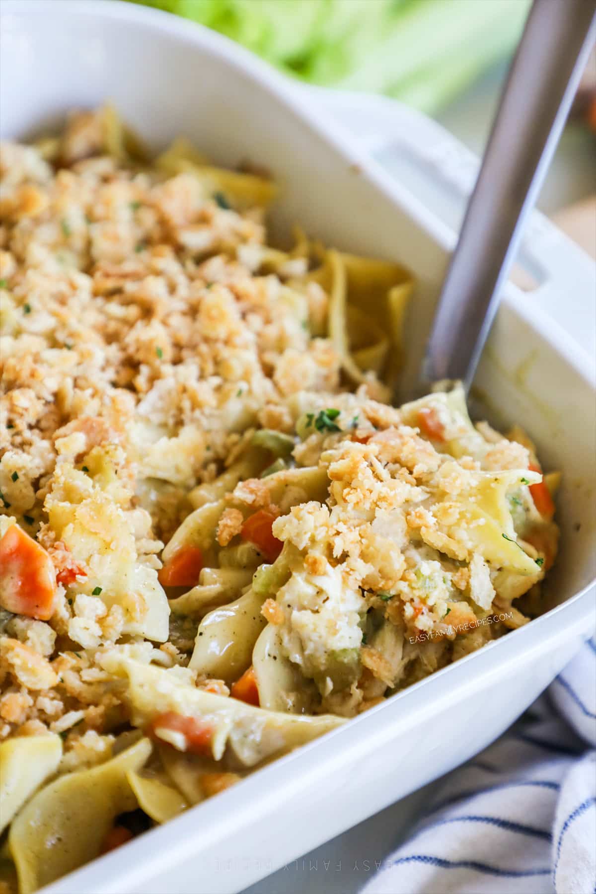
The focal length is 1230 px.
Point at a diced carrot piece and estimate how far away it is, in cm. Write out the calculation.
Position in the image: (186, 729)
Opposite edges: (155, 719), (211, 741)
Apparent span = sqrt((211 - 155)**2 + (741 - 719)**2) = 60 px
True span ~ 1.4 cm
Depth = focal length * true span / apparent span = 1230 * 1.4 / 60 = 28.7 cm
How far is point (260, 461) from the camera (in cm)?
34.9
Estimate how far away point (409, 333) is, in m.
0.405
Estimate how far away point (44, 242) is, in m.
0.383
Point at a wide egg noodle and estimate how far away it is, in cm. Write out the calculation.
Position in the image: (219, 714)
Opposite edges: (111, 668), (333, 728)
Apparent span = sqrt((333 - 111)**2 + (728 - 668)**2) = 230 px
True span ~ 5.2 cm
Depth = focal length * true span / apparent span = 1230 * 5.2 / 230 = 27.8 cm
